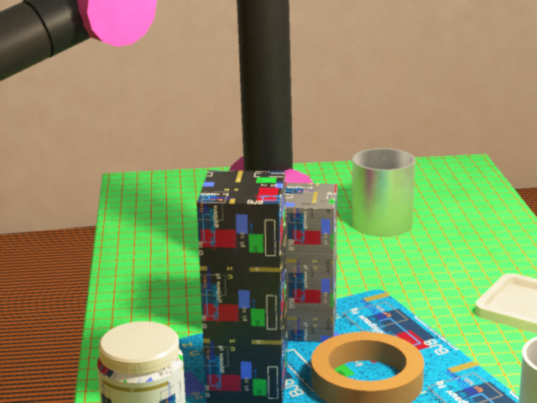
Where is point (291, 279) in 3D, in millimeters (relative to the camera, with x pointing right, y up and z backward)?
(24, -79, -1119)

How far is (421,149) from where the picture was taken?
3.552m

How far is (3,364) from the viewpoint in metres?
2.693

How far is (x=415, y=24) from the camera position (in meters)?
3.384

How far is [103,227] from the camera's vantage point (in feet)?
4.687

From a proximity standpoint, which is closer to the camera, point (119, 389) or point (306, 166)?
point (119, 389)

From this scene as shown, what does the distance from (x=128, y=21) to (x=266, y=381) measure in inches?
14.22

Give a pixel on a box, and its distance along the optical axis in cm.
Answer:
[243, 285], 98.9 cm

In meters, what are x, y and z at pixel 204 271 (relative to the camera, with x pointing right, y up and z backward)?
(-0.058, -0.063, -0.986)

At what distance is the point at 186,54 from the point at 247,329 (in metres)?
2.364

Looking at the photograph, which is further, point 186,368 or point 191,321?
point 191,321

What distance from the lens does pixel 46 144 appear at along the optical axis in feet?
10.901

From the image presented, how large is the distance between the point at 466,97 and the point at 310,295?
249.4 centimetres

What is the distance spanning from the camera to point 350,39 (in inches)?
132.47

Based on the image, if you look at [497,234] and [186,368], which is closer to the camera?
[186,368]

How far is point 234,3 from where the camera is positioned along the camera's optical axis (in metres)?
3.259

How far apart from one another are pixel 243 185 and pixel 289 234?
0.404 feet

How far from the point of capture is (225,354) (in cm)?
101.9
